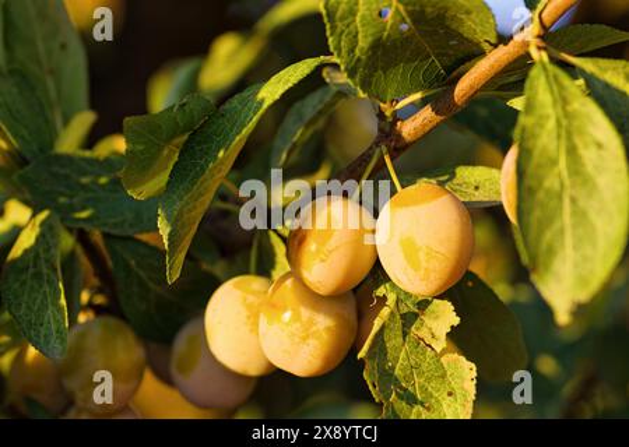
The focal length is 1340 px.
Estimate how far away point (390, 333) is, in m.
0.373
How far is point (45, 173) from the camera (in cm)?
43.6
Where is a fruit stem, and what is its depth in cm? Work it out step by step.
Pixel: (366, 173)
Endpoints: (354, 200), (379, 151)
Size in pixels = sqrt((379 - 354)^2 + (200 - 151)^2) = 55 px
Real size: about 1.6 cm
Distance = focal length * real size / size in pixels = 1340 * 1.6 / 55 = 39.0 cm
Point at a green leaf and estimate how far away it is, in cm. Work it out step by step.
Pixel: (215, 158)
Endpoints: (168, 278), (316, 57)
Size in pixels = sqrt((316 - 168)^2 + (278 - 57)^2) = 266 px
Real size: about 7.0 cm
Distance = focal length * real size / size in pixels = 1340 * 7.0 / 266 = 35.3 cm
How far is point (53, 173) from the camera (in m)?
0.437
